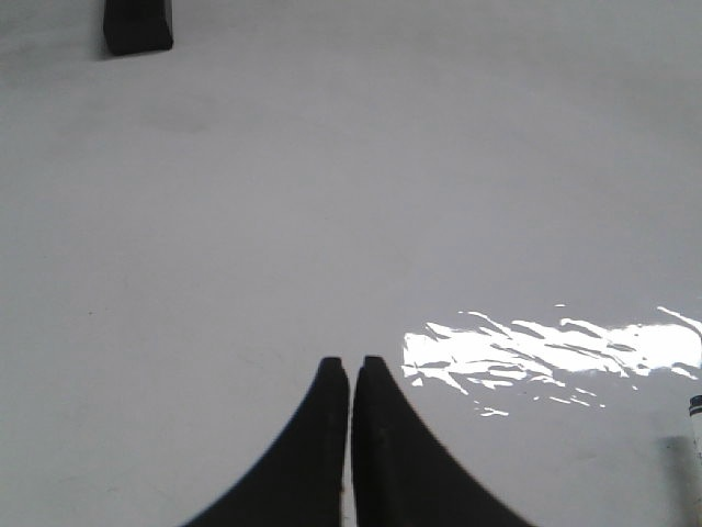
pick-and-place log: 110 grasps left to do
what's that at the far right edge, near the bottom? A white cylinder with a dark end, maybe a marker
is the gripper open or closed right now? The gripper looks closed, with its two dark fingers almost touching.
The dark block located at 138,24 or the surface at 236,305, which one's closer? The surface at 236,305.
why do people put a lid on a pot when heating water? A lid traps heat and steam, so the water boils faster.
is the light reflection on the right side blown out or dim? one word Blown-out
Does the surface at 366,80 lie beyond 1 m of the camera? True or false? False.
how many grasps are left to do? 110 grasps
